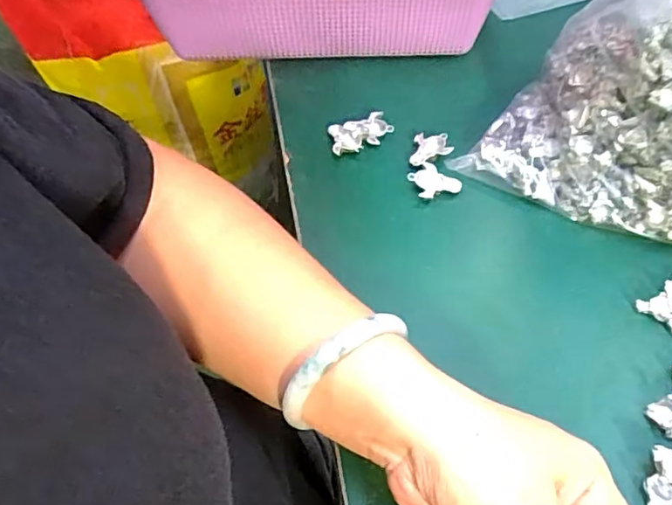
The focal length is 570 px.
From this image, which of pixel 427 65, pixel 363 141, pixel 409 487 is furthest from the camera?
pixel 427 65

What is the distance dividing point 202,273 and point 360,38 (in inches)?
10.75

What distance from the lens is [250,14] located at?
0.422 m

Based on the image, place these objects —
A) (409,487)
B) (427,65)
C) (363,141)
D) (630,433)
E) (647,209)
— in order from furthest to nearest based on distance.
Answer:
(427,65)
(363,141)
(647,209)
(630,433)
(409,487)

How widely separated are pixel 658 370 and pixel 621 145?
13.7cm

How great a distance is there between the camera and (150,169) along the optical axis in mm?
291

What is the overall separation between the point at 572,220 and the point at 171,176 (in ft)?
0.831

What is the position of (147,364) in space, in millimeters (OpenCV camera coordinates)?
(-60, 37, 194)

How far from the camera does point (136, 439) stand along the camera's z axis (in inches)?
6.91

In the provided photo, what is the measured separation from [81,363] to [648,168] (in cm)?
31.3

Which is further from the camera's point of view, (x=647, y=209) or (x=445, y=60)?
(x=445, y=60)

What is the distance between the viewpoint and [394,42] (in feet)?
1.511

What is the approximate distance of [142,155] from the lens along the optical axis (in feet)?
0.952

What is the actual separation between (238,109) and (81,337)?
0.809 m

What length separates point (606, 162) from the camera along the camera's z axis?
343mm

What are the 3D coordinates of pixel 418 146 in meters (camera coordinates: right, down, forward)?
(0.062, -0.076, 0.410)

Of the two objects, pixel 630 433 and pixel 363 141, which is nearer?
pixel 630 433

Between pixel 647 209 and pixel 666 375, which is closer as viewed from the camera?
pixel 666 375

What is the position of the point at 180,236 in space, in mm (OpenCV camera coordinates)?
(-70, -7, 274)

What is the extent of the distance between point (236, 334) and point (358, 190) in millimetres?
164

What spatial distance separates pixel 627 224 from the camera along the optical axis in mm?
352

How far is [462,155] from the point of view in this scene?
1.332 feet

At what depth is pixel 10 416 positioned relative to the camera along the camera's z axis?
0.156 meters
